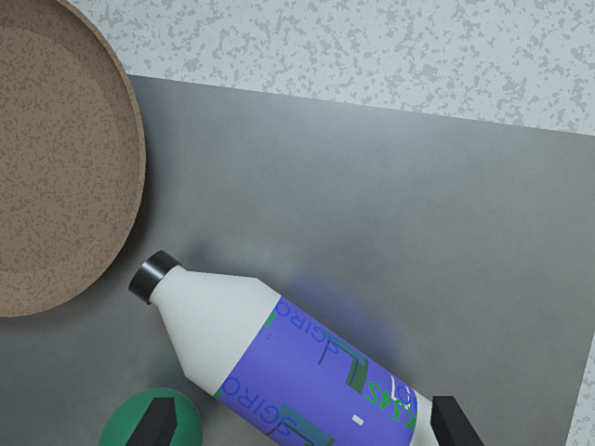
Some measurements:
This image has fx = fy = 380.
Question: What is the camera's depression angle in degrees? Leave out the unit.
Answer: 81

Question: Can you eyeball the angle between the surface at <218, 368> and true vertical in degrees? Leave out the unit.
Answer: 84

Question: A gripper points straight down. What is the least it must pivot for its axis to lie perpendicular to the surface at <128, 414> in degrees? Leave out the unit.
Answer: 63

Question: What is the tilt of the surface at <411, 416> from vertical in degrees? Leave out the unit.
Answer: 31

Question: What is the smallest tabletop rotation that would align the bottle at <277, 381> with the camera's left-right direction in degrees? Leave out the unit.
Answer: 34

